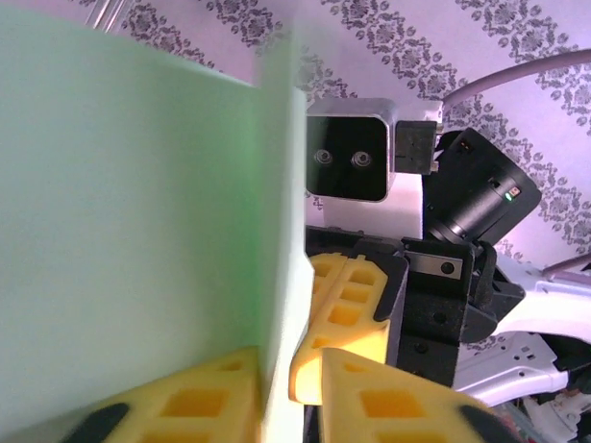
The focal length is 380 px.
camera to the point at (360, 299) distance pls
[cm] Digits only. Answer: 14.7
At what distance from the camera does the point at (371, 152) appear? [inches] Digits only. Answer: 6.6
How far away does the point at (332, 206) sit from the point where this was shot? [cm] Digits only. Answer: 20.4
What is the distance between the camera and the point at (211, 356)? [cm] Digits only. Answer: 8.6
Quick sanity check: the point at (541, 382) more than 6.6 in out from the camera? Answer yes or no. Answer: Yes
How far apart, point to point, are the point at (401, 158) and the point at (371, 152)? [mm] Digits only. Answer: 14
